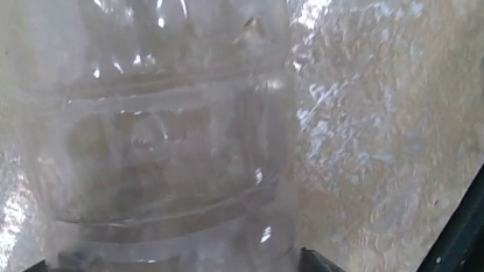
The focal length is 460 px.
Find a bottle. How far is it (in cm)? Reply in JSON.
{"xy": [139, 6], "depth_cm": 12.8}
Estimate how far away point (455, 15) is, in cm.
13.9
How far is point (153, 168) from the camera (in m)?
0.140
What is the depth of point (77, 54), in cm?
13.2
